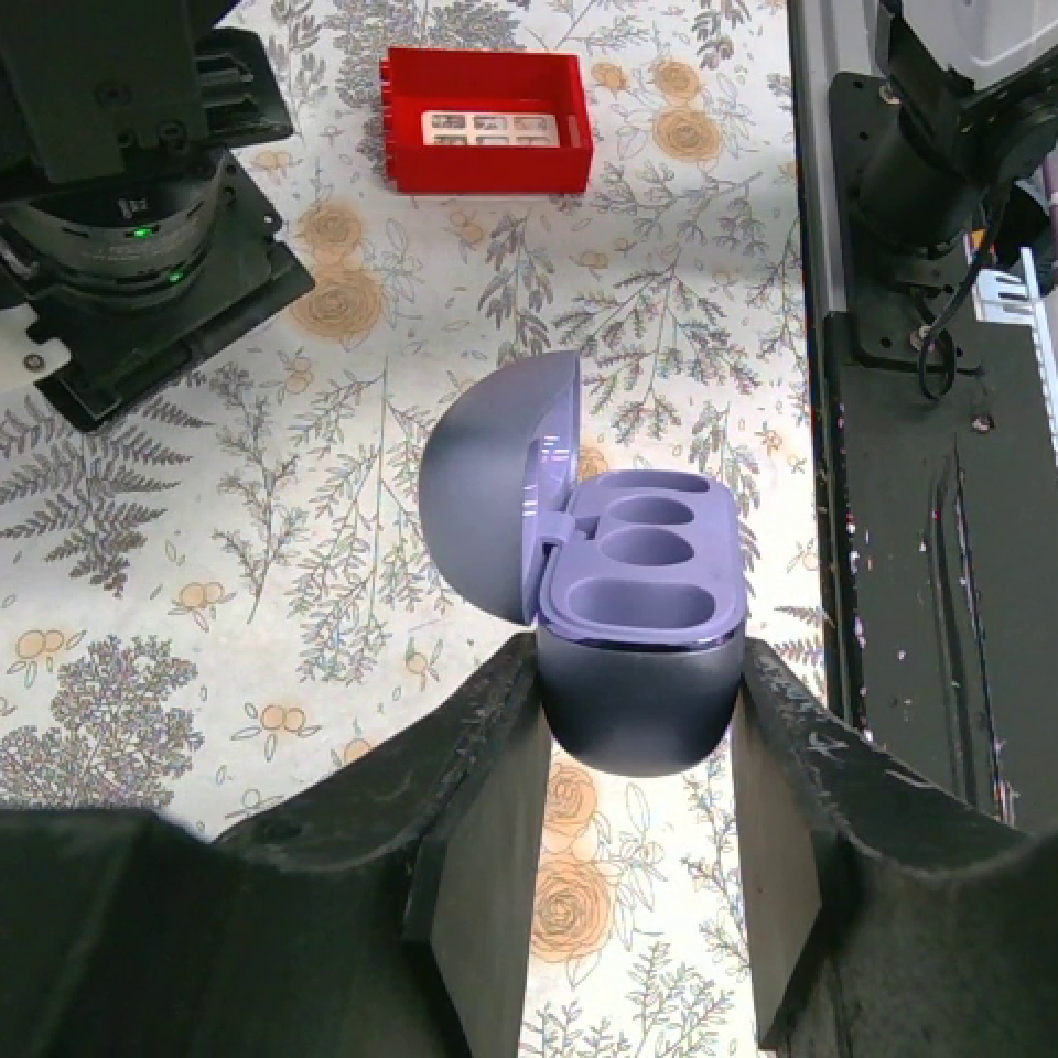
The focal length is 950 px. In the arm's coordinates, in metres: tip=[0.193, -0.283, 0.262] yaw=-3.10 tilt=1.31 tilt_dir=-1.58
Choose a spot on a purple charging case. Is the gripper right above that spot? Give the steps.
Purple charging case: pixel (598, 560)
Where the gripper would land: (638, 658)
Gap right in the image ≈ -0.010 m
Gap up in the image ≈ 0.004 m
Image right, in the arm's axes = (cos(yaw), sin(yaw)) = (cos(-3.10), sin(-3.10)) = (-0.999, -0.042)
Image up, in the arm's axes = (-sin(yaw), cos(yaw)) = (0.042, -0.999)
Move = gap right × image right + gap up × image up = -0.010 × (-0.999, -0.042) + 0.004 × (0.042, -0.999) = (0.010, -0.004) m
New position = tip + move = (0.193, -0.283) + (0.010, -0.004) = (0.203, -0.287) m
Length of the move = √(0.010² + (-0.004)²) = 0.011 m
Lined up (within 0.02 m)? 0.011 < 0.02, so yes
